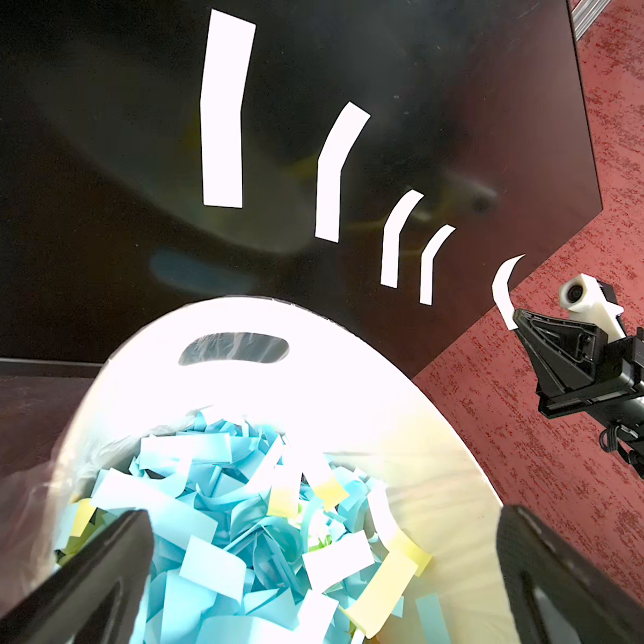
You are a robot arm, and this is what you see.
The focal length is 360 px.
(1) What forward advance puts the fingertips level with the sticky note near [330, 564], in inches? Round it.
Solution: About 3 in.
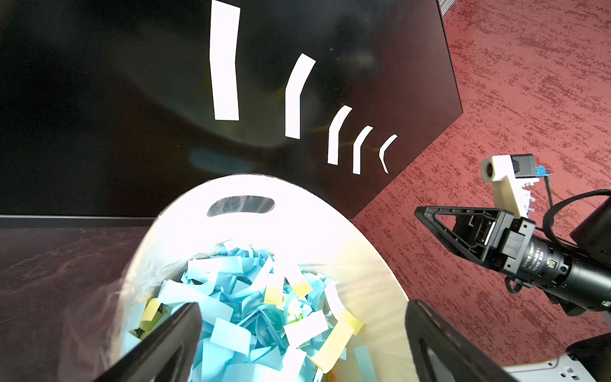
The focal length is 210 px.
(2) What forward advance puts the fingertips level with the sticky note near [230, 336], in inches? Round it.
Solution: About 2 in.
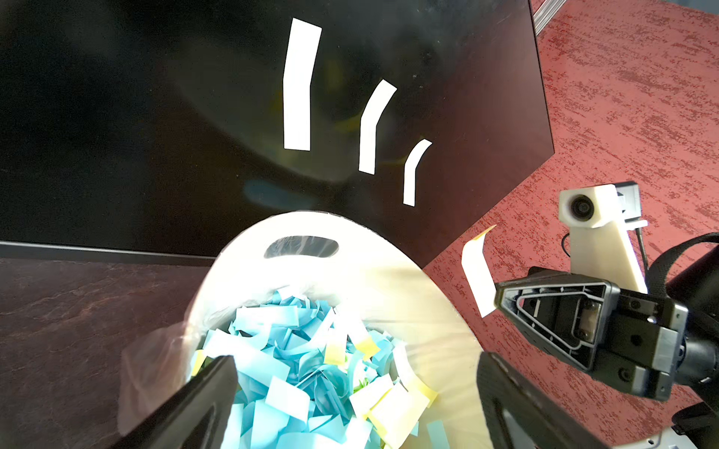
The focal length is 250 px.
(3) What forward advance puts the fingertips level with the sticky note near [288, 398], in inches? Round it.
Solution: About 2 in.
